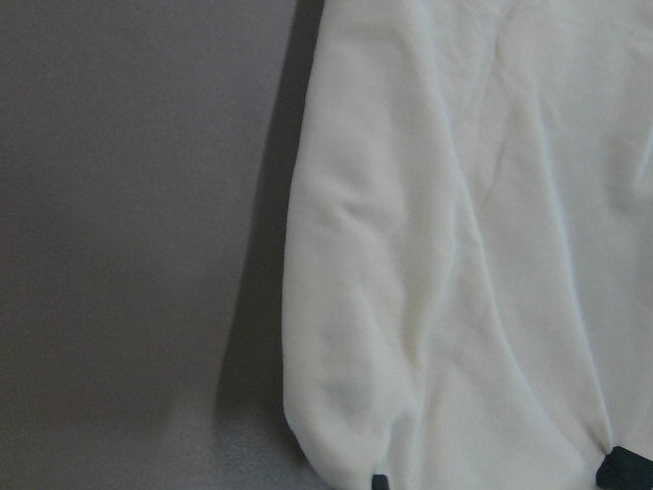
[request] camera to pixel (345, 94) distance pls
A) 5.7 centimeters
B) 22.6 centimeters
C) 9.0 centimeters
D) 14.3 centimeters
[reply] D
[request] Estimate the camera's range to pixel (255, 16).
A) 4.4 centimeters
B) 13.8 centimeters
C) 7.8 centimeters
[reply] B
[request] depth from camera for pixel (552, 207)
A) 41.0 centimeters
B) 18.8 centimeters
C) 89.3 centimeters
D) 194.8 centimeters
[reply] B
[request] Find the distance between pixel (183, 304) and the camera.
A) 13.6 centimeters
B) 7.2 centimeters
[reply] A
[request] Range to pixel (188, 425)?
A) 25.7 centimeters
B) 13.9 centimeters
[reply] B
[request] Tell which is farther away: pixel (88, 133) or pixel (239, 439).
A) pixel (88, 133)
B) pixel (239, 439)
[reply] B
